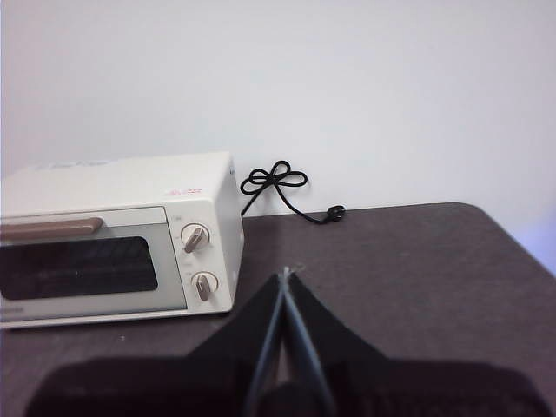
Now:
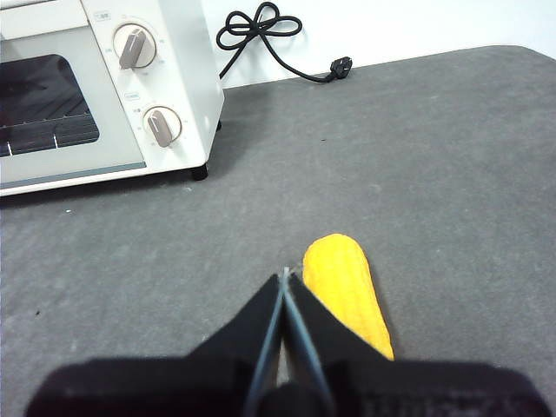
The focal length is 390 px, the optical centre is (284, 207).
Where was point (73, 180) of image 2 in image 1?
[131, 315]
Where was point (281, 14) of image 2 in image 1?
[292, 169]
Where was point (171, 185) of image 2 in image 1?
[202, 320]
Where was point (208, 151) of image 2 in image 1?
[233, 297]
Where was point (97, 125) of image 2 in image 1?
[157, 280]
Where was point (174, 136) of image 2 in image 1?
[212, 292]
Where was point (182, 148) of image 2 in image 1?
[216, 298]
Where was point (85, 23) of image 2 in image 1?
[164, 222]
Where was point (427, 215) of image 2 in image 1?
hidden
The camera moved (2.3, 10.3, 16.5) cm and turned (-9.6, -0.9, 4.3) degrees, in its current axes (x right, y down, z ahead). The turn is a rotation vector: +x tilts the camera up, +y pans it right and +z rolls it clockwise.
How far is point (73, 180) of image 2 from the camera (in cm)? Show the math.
Same point in image 1: (131, 315)
Lens distortion: small
With the camera's turn undone = (131, 315) rotated by (9.6, 0.9, -4.3) degrees = (149, 257)
Shift in y = 257 - 180 = 77 px
Pixels from centre = 257 - 207 = 50 px
Depth = (focal length * move down - pixels from centre * move ahead) / shift = (390 * 10.3 - 50 * 16.5) / 77 = (4017 - 825) / 77 = 3192 / 77 = 41.5 cm
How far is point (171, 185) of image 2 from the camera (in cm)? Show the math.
Same point in image 1: (202, 320)
Lens distortion: small
With the camera's turn undone = (202, 320) rotated by (9.6, 0.9, -4.3) degrees = (217, 257)
Shift in y = 257 - 185 = 72 px
Pixels from centre = 257 - 207 = 50 px
Depth = (focal length * move down - pixels from centre * move ahead) / shift = (390 * 10.3 - 50 * 16.5) / 72 = (4017 - 825) / 72 = 3192 / 72 = 44.3 cm
